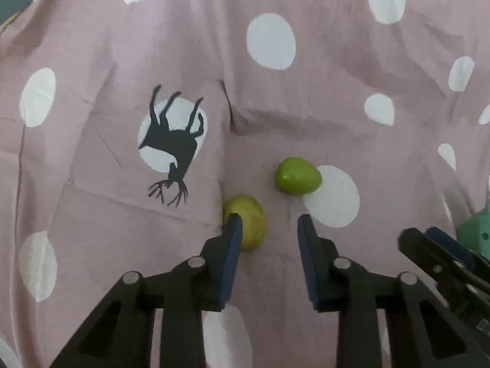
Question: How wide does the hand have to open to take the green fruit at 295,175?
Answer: 4.3 cm

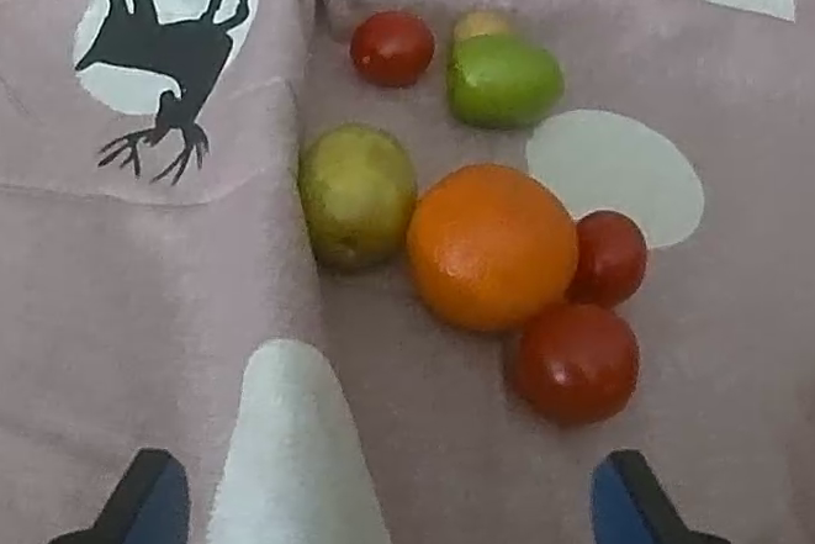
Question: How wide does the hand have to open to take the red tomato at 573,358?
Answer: 3.3 cm

